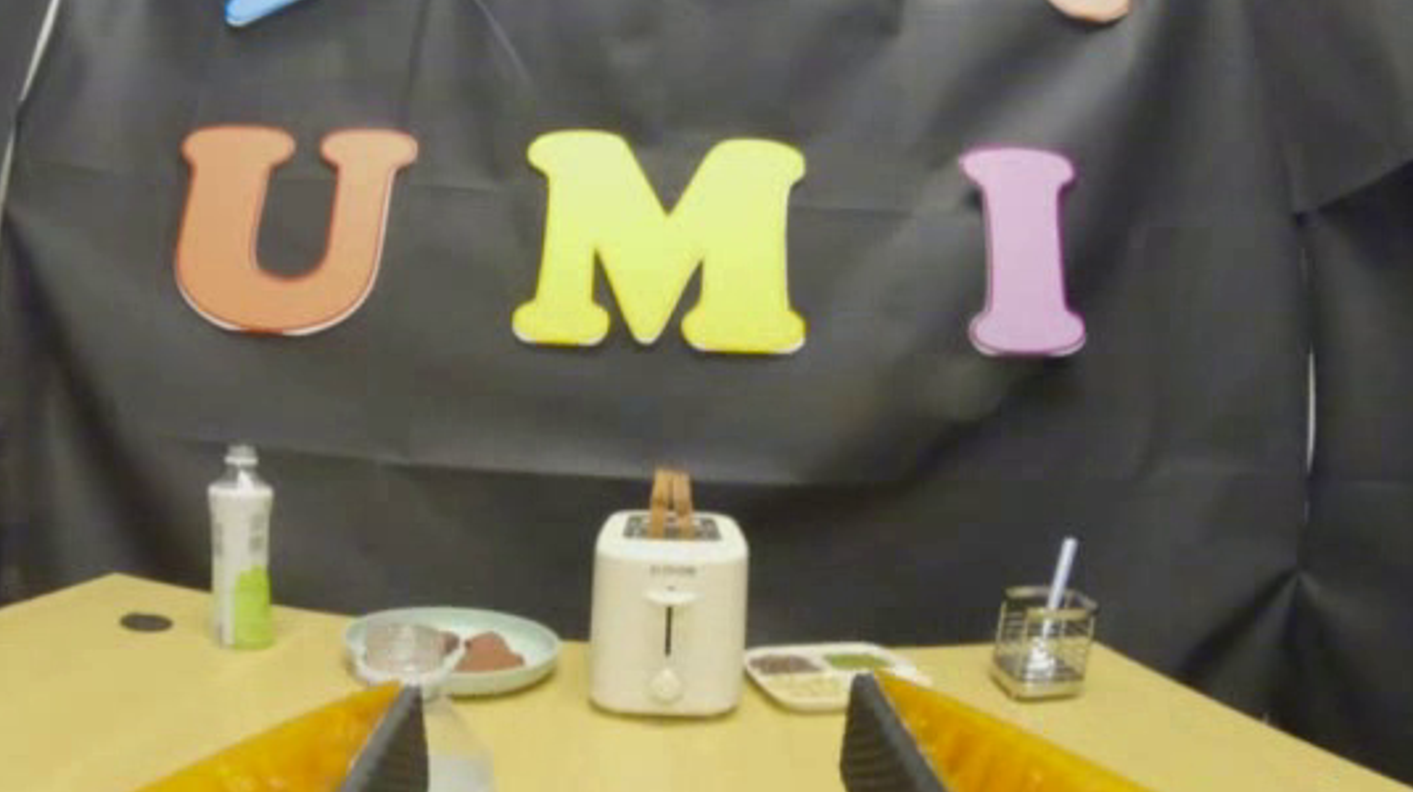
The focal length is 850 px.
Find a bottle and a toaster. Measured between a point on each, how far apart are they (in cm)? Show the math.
Bottle: pixel (239, 495), depth: about 68.5 cm
Toaster: pixel (674, 566), depth: about 61.3 cm
Difference across the image: about 38.4 cm
Depth difference = 68.5 - 61.3 = 7.2 cm
Total distance = sqrt(difference across the image^2 + depth difference^2) = sqrt(38.4^2 + 7.2^2) = 39.1 cm
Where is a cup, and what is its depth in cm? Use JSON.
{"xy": [1036, 627], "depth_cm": 66.7}
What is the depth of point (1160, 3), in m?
0.973
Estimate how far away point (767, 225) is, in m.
0.959
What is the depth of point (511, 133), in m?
0.977
